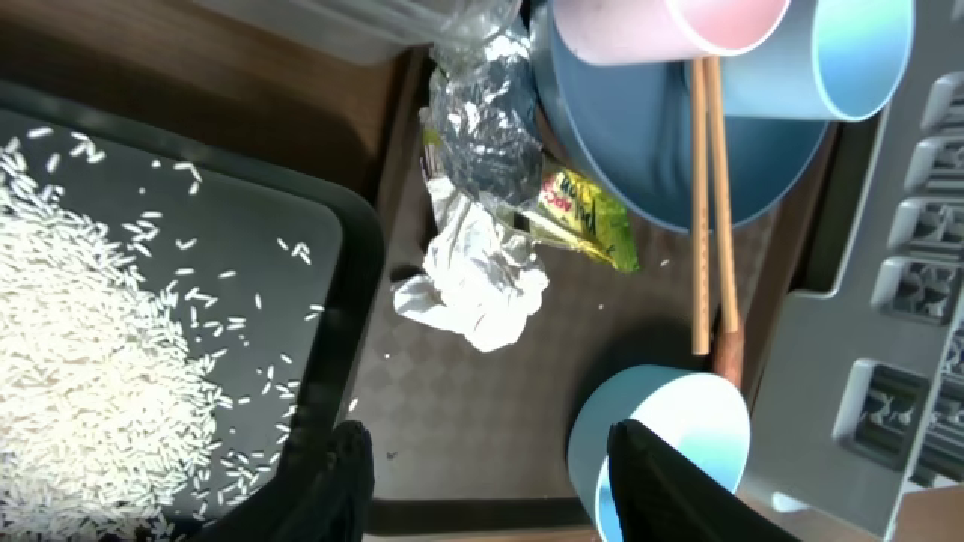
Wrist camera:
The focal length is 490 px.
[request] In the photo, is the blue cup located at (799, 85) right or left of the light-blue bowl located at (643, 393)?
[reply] right
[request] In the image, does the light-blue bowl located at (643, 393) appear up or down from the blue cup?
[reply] down
